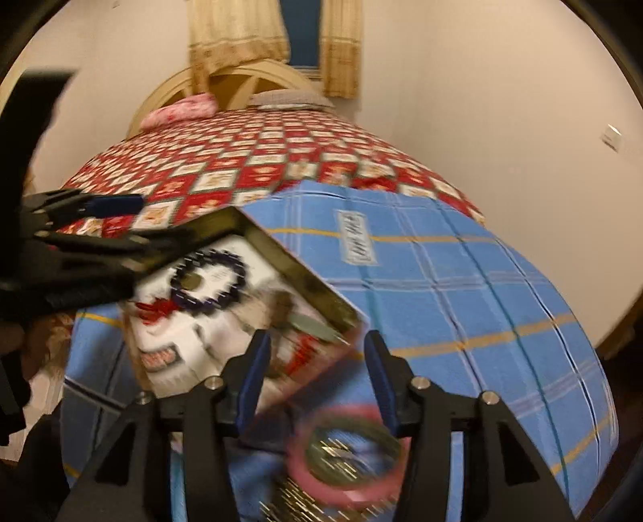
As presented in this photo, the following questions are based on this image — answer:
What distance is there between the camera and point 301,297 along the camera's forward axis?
0.225 m

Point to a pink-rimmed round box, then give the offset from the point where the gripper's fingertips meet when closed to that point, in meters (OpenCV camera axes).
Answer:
(346,454), offset (0.017, 0.063, -0.020)

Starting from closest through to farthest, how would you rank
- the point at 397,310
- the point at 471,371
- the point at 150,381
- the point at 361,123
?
the point at 150,381, the point at 471,371, the point at 397,310, the point at 361,123

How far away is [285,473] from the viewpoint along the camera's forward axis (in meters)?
0.119

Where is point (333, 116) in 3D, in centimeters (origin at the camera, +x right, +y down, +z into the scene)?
(13.2, -105.7, 139.9)

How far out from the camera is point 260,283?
23.5 cm

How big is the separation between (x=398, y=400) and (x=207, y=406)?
0.198 feet

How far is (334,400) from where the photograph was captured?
16.1 cm

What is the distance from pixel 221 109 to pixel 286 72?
649 mm

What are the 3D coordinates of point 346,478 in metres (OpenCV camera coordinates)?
(0.017, 0.107, 0.095)

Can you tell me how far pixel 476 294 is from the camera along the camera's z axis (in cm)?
23.3

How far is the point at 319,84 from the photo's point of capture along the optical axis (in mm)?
1707

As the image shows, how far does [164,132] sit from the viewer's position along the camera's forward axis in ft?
3.932

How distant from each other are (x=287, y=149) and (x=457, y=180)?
1.310 meters

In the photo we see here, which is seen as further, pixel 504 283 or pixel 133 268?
pixel 504 283

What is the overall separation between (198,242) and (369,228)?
0.212 m

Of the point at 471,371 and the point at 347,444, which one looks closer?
the point at 347,444

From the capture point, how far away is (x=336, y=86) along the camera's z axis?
166.8 cm
